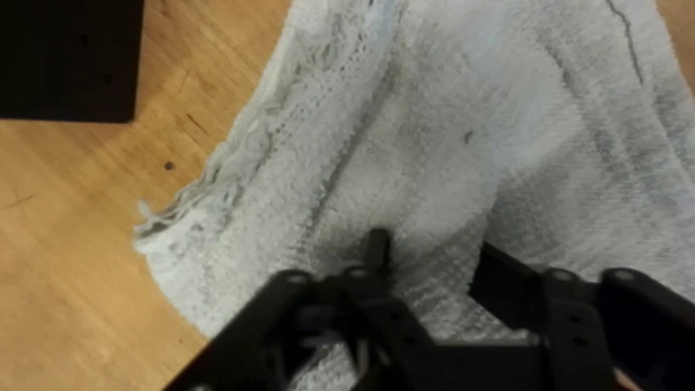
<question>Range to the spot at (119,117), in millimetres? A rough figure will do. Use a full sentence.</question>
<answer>From the lens, the spot at (119,117) is about 176 mm away.</answer>
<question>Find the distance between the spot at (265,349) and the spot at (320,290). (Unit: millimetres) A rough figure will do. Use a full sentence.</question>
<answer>Between the spot at (265,349) and the spot at (320,290), the distance is 31 mm.</answer>
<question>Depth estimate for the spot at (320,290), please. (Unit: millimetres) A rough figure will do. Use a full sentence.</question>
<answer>The spot at (320,290) has a depth from the camera of 121 mm.</answer>
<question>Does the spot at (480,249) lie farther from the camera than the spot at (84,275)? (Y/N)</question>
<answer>N</answer>
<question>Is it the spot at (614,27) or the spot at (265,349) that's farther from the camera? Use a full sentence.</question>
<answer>Of the spot at (614,27) and the spot at (265,349), the camera is farther from the spot at (614,27).</answer>
